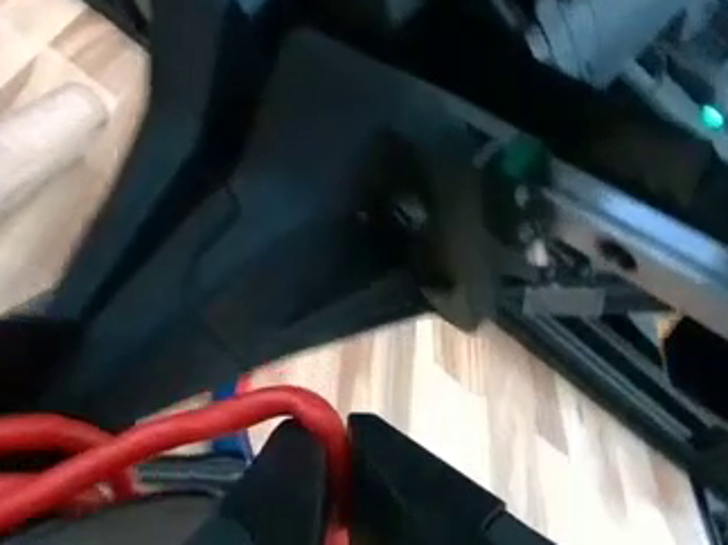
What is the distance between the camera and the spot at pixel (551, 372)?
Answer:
around 54.6 centimetres
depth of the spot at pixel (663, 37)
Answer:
around 13.4 centimetres
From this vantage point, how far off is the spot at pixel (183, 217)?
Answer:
around 11.7 centimetres
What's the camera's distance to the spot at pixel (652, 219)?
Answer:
around 10.7 centimetres
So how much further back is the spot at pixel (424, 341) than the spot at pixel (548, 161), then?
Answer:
around 33.2 centimetres
